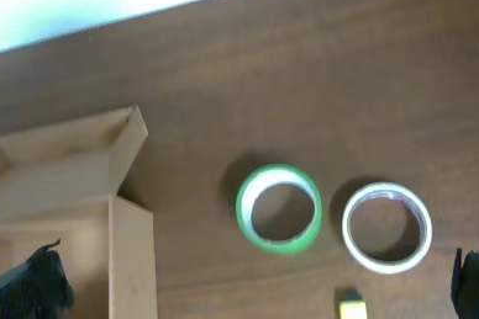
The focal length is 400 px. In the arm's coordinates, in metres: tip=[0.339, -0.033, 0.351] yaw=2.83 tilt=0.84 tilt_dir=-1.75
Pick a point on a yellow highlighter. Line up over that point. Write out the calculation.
Yellow highlighter: pixel (353, 313)
Spot straight below the gripper: (314, 290)
Gap right in the picture ≈ 0.039 m
Gap up in the picture ≈ -0.022 m
Picture right, in the arm's axes = (cos(yaw), sin(yaw)) = (cos(2.83), sin(2.83)) = (-0.952, 0.307)
Picture up, in the arm's axes = (-sin(yaw), cos(yaw)) = (-0.307, -0.952)
Move = gap right * picture right + gap up * picture up = 0.039 * (-0.952, 0.307) + (-0.022) * (-0.307, -0.952) = (-0.030, 0.033) m
Target = tip + move = (0.339, -0.033) + (-0.030, 0.033) = (0.309, 0.000) m
Distance to move = sqrt((-0.030)^2 + 0.033^2) = 0.045 m
Already lined up (within 0.02 m)? 0.045 >= 0.02, so no
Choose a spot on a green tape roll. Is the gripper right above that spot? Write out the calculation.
Green tape roll: pixel (273, 175)
Spot straight below the gripper: (314, 290)
Gap right in the picture ≈ -0.039 m
Gap up in the picture ≈ 0.119 m
Picture right, in the arm's axes = (cos(yaw), sin(yaw)) = (cos(2.83), sin(2.83)) = (-0.952, 0.307)
Picture up, in the arm's axes = (-sin(yaw), cos(yaw)) = (-0.307, -0.952)
Move = gap right * picture right + gap up * picture up = -0.039 * (-0.952, 0.307) + 0.119 * (-0.307, -0.952) = (0.001, -0.125) m
Target = tip + move = (0.339, -0.033) + (0.001, -0.125) = (0.340, -0.158) m
Distance to move = sqrt(0.001^2 + (-0.125)^2) = 0.125 m
Lined up (within 0.02 m)? 0.125 >= 0.02, so no
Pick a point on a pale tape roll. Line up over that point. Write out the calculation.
Pale tape roll: pixel (383, 190)
Spot straight below the gripper: (314, 290)
Gap right in the picture ≈ 0.079 m
Gap up in the picture ≈ 0.101 m
Picture right, in the arm's axes = (cos(yaw), sin(yaw)) = (cos(2.83), sin(2.83)) = (-0.952, 0.307)
Picture up, in the arm's axes = (-sin(yaw), cos(yaw)) = (-0.307, -0.952)
Move = gap right * picture right + gap up * picture up = 0.079 * (-0.952, 0.307) + 0.101 * (-0.307, -0.952) = (-0.106, -0.072) m
Target = tip + move = (0.339, -0.033) + (-0.106, -0.072) = (0.233, -0.105) m
Distance to move = sqrt((-0.106)^2 + (-0.072)^2) = 0.128 m
Already lined up (within 0.02 m)? 0.128 >= 0.02, so no
